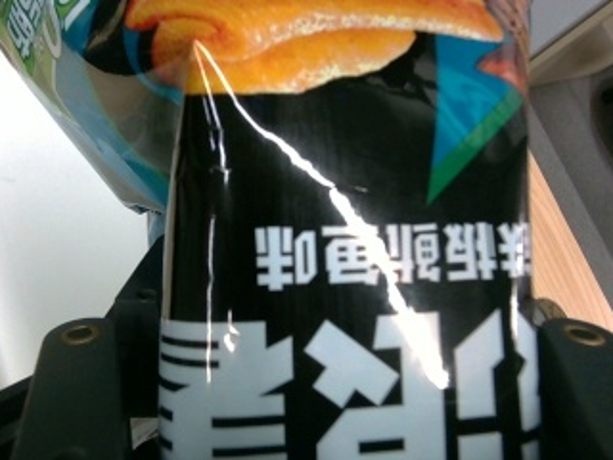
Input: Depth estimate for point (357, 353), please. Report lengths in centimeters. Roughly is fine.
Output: 6
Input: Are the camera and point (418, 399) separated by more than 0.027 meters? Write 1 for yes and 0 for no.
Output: 1
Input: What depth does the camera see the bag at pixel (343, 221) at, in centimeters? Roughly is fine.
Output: 6
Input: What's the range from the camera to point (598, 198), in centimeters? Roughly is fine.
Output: 151
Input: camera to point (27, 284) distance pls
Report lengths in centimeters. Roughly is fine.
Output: 21
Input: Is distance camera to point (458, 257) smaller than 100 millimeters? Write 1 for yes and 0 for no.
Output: 1
